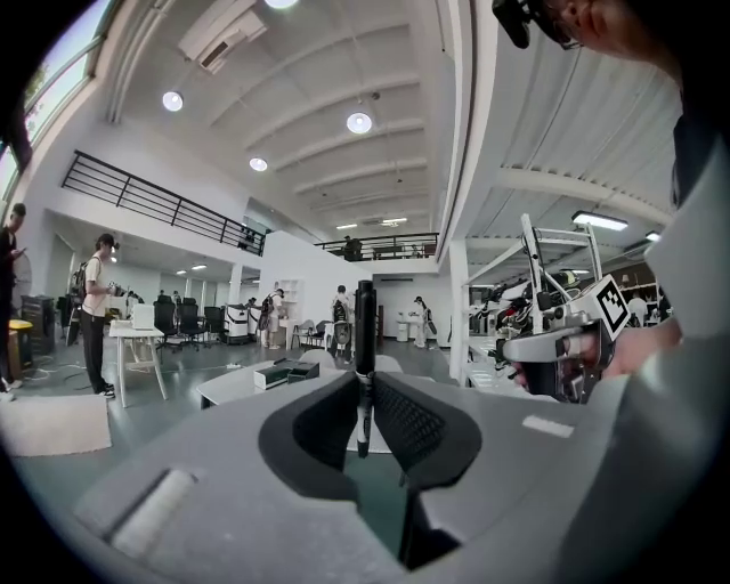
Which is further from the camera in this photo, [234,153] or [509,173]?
[234,153]

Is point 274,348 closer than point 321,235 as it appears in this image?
Yes

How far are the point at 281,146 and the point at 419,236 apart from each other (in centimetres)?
584.3

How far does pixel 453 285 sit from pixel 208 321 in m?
5.715

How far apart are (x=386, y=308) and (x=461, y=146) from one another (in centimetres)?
541.3

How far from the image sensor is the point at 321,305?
15.481 ft

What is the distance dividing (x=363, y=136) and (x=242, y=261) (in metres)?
5.624

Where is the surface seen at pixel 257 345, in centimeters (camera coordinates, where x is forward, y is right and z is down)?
(434.9, -309.6, 161.6)

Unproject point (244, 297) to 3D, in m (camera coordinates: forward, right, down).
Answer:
(5.851, -4.640, 0.315)

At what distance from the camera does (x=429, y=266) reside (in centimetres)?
547.8

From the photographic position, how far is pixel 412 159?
16.511 ft

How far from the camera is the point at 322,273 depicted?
15.971ft

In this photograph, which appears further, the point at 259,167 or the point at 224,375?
the point at 259,167

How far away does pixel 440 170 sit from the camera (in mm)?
4310

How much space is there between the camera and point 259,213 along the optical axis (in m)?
6.066

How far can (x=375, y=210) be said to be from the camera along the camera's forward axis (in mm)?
7986

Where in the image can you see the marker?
[365, 342]

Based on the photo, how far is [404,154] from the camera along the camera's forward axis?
4.911m
